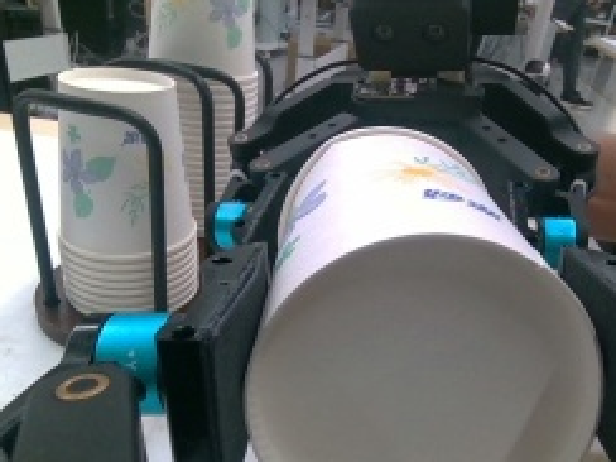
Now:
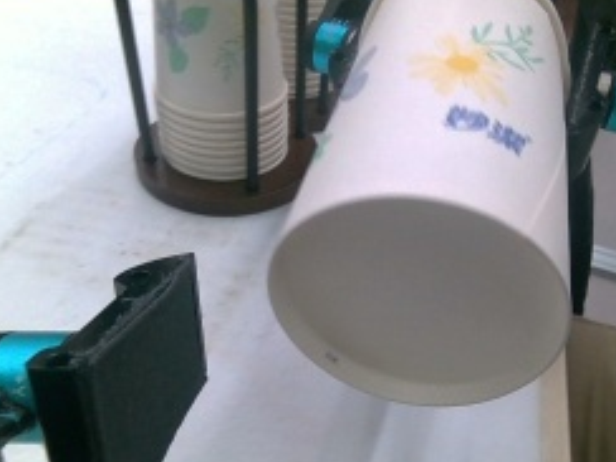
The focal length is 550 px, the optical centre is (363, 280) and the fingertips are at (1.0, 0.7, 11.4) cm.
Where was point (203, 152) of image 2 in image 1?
[108, 293]
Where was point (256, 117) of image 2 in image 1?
[164, 257]
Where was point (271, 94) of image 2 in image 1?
[179, 235]
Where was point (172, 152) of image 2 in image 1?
[76, 295]
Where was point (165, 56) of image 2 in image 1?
[69, 203]
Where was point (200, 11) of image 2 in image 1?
[106, 160]
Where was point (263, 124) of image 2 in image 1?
[172, 263]
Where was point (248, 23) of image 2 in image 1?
[154, 171]
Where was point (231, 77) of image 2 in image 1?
[137, 220]
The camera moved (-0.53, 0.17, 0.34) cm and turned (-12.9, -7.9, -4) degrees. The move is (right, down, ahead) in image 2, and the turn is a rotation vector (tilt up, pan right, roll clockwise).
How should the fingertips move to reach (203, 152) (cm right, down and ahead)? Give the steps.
In image 1: (108, 293)
Lens distortion: small
Without the rotation = (108, 293) rotated by (12.9, 7.9, 4) degrees = (195, 155)
Parallax in x = 195 - 203 = -8 px, too small to triangulate
Depth: about 28.9 cm
Right of the camera = (x - centre x) * depth / focal length = (203 - 363) * 28.9 / 550 = -8.4 cm
Down from the camera = (y - centre y) * depth / focal length = (152 - 280) * 28.9 / 550 = -6.7 cm
From the fingertips = (right, down, depth) - fingertips = (-8.4, -6.7, 28.9) - (1.0, 0.7, 11.4) = (-9.4, -7.4, 17.5) cm
Would closing now pinch that exact spot? no
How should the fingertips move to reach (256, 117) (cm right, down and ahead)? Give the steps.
In image 1: (164, 257)
Lens distortion: small
Without the rotation = (164, 257) rotated by (12.9, 7.9, 4) degrees = (247, 122)
Parallax in x = 247 - 256 = -9 px, too small to triangulate
Depth: about 26.7 cm
Right of the camera = (x - centre x) * depth / focal length = (256 - 363) * 26.7 / 550 = -5.2 cm
Down from the camera = (y - centre y) * depth / focal length = (117 - 280) * 26.7 / 550 = -7.9 cm
From the fingertips = (right, down, depth) - fingertips = (-5.2, -7.9, 26.7) - (1.0, 0.7, 11.4) = (-6.2, -8.6, 15.3) cm
Would closing now pinch that exact spot? no
